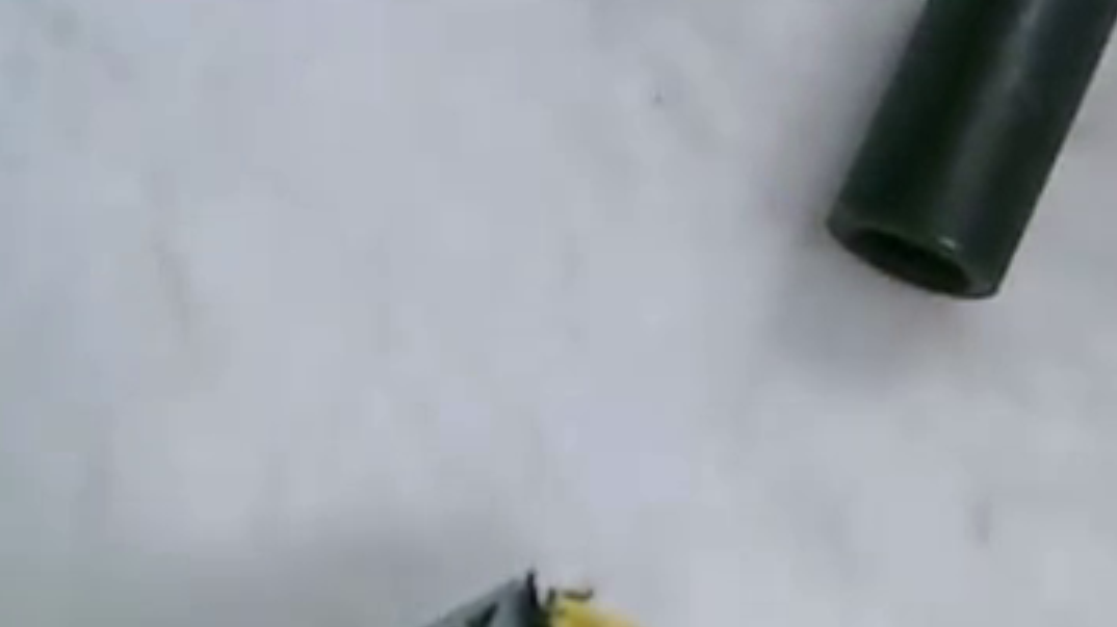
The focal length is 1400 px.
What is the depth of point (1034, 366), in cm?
13.8
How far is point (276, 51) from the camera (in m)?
0.150
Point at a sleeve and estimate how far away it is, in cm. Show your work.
Position in the image: (984, 101)
Edge pixels: (899, 59), (1067, 133)
Size in the image = sqrt((1067 - 899)**2 + (133 - 59)**2) = 184 px
Physical size ~ 1.7 cm
Distance = focal length * physical size / size in the image = 1400 * 1.7 / 184 = 12.9 cm
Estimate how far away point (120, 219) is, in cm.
14.9
